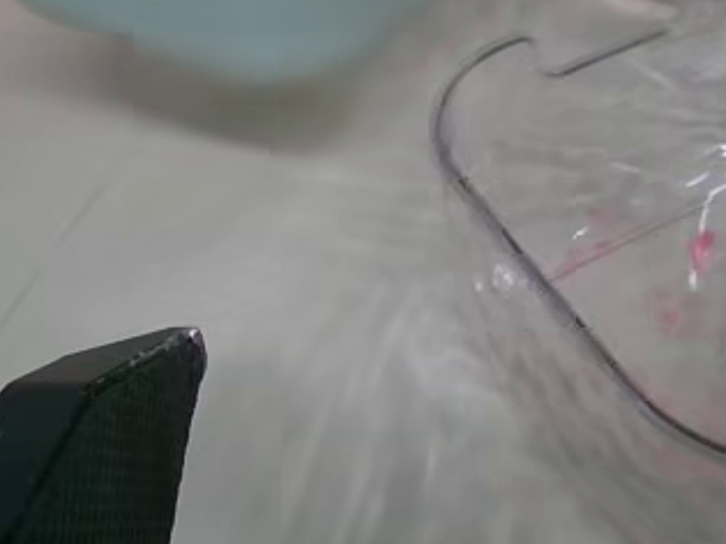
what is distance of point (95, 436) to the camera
0.07 m
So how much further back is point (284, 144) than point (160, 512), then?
0.26 m
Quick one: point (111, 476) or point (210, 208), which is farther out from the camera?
point (210, 208)
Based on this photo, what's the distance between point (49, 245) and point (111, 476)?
0.26 m
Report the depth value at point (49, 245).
0.32 m
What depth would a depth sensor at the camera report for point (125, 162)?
0.35 m
